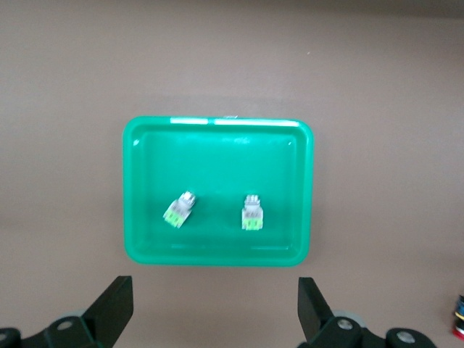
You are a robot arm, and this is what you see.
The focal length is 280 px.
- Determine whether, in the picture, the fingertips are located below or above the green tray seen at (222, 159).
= below
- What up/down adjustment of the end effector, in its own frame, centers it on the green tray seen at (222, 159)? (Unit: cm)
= 6.3 up
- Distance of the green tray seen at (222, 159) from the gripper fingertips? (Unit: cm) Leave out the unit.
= 36.3
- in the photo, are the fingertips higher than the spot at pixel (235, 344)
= yes
